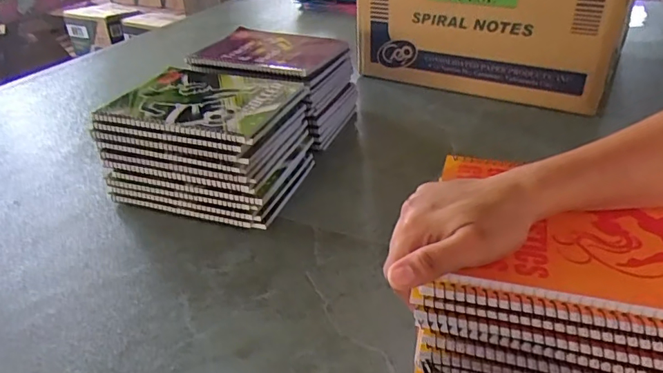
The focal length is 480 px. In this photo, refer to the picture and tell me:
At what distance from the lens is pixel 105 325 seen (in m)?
0.429

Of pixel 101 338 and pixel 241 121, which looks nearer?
pixel 101 338

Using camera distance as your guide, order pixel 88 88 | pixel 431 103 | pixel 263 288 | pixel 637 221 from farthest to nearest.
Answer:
pixel 88 88, pixel 431 103, pixel 263 288, pixel 637 221

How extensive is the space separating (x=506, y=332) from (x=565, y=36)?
56.5cm

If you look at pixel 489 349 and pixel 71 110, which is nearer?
pixel 489 349

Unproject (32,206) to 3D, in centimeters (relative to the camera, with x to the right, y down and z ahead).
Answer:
(-37.8, 2.6, 60.6)

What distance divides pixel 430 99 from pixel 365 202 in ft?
1.066

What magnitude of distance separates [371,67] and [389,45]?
0.187ft

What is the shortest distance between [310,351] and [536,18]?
0.598 metres

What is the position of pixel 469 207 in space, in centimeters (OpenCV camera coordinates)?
(8.6, 1.3, 29.8)

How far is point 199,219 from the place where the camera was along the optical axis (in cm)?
55.2

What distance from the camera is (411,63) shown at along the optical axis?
858mm

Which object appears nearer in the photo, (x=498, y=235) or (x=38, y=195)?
(x=498, y=235)

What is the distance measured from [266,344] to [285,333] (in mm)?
19

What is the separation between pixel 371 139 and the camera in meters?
0.707

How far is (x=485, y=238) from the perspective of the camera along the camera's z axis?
28.8cm

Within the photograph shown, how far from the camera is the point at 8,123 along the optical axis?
84.4 centimetres

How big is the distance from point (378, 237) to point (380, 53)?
1.552 feet

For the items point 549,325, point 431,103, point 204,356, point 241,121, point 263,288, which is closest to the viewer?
point 549,325

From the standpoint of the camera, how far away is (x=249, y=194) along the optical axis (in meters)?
0.511

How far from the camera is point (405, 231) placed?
30.8 cm

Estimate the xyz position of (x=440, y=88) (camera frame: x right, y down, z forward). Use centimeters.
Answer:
(19.1, -17.2, 84.1)

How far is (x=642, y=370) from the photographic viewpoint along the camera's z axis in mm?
277
